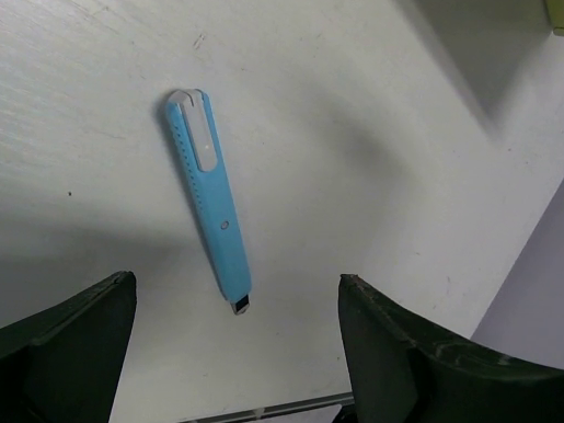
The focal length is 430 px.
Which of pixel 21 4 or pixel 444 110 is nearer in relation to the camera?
pixel 21 4

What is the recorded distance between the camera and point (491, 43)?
339 mm

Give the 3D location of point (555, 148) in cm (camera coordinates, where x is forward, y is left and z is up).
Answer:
(56.3, -34.1, 7.8)

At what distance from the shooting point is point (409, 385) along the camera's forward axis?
0.082 meters

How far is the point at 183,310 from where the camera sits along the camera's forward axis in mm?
224

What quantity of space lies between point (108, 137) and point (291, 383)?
25.6cm

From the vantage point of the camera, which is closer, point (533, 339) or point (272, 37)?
point (272, 37)

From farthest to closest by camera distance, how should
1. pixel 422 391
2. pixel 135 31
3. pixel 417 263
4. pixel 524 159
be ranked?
pixel 524 159
pixel 417 263
pixel 135 31
pixel 422 391

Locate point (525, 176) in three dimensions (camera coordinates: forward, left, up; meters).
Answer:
(0.528, -0.286, 0.040)

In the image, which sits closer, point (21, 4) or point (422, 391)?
point (422, 391)

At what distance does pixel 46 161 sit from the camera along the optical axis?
0.148m

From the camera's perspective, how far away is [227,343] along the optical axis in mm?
262

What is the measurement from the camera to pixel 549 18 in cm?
39.2

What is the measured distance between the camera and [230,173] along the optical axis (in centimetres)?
21.0

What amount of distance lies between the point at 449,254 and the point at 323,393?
0.644 ft

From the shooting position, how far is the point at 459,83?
33.1cm

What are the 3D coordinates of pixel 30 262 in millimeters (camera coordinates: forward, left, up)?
(157, 97, -19)

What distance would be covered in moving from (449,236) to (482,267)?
0.159m

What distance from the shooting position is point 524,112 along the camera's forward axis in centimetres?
44.1

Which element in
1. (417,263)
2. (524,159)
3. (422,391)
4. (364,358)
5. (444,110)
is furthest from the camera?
(524,159)

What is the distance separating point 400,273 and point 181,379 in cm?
22.9

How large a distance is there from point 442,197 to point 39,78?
0.339 metres

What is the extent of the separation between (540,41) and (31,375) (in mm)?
460
